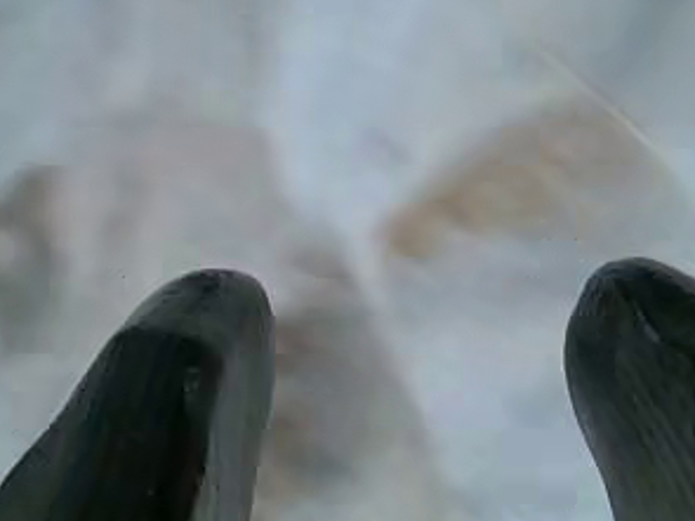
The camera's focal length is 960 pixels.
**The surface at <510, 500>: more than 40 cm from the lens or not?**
Yes

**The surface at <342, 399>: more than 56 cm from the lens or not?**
Yes

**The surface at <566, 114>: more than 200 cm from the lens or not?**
No

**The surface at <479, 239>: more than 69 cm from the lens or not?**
Yes

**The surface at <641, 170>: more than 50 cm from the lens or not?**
Yes

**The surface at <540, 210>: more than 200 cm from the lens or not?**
No

